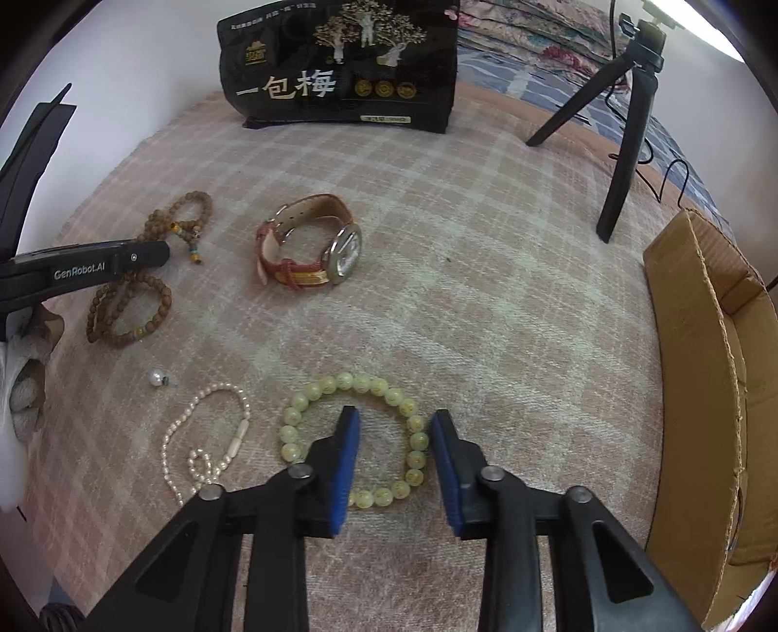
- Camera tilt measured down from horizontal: 61 degrees
